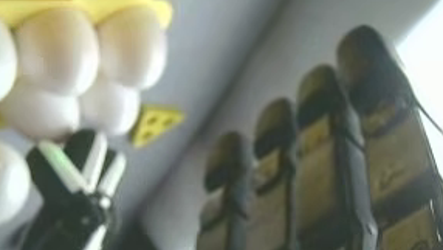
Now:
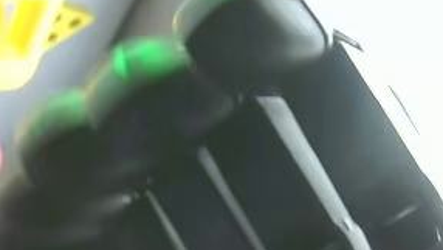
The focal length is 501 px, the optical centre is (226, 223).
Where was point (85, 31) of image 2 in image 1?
[177, 127]
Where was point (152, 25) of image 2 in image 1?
[237, 117]
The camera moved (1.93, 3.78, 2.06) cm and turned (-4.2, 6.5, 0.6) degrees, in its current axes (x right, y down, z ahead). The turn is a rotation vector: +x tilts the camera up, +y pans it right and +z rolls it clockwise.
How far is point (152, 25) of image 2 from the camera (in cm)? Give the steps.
Same point in image 1: (237, 117)
Lens distortion: small
Corrected for the turn = (237, 117) rotated by (4.2, -6.5, -0.6) degrees = (178, 78)
Parallax in y = 78 - 25 = 53 px
Pixels from centre = 78 - 223 = -145 px
Depth = (focal length * move down - pixels from centre * move ahead) / parallax = (501 * 3.78 - (-145) * 2.06) / 53 = (1893.78 - (-298.7)) / 53 = 2192.48 / 53 = 41.4 cm
